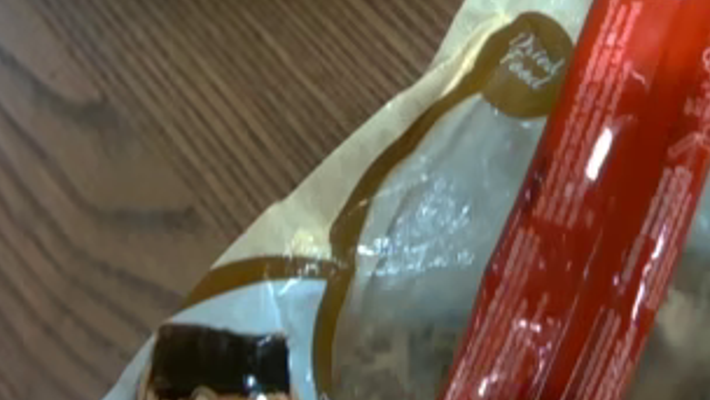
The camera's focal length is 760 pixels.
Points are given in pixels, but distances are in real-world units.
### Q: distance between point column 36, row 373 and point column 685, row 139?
approx. 0.171m

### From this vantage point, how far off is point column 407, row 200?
approx. 0.151m

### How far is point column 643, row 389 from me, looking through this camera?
approx. 0.124m

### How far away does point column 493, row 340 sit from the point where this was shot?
approx. 0.127m

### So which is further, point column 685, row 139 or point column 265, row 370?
point column 265, row 370

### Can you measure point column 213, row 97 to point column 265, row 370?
approx. 0.074m

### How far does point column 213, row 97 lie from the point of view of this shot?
approx. 0.195m

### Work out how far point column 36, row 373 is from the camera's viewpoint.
approx. 0.208m

